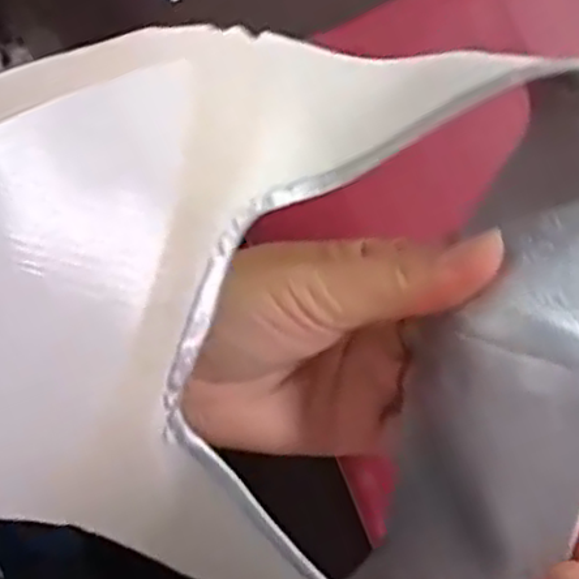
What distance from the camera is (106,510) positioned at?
0.797 ft

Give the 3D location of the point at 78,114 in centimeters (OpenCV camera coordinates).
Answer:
(-4.6, -3.8, 18.3)

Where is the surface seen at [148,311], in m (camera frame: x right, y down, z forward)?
(-0.036, 0.005, 0.209)

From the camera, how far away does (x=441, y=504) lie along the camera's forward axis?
0.252 meters

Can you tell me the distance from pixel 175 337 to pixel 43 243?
0.045m

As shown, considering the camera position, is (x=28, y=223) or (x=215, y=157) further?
(x=215, y=157)

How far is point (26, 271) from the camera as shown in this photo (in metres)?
0.188

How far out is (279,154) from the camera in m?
0.229

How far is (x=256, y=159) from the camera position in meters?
0.221

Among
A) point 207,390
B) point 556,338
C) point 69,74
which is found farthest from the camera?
point 207,390

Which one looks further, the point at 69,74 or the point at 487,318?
the point at 487,318

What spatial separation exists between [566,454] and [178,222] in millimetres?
113

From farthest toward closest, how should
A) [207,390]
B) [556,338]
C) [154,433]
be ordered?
[207,390]
[154,433]
[556,338]

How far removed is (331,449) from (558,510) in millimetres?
78

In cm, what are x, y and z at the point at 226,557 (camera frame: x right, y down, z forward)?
(-2.0, 8.6, 26.6)

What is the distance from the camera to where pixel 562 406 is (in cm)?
20.8

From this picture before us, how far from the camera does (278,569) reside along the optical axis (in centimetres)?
26.9

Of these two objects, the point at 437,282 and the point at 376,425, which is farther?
the point at 376,425

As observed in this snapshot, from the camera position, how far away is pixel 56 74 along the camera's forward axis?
0.583ft

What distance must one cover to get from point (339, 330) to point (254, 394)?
38 mm

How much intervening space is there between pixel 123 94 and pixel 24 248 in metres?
0.041

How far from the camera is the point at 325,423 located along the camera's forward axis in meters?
0.268
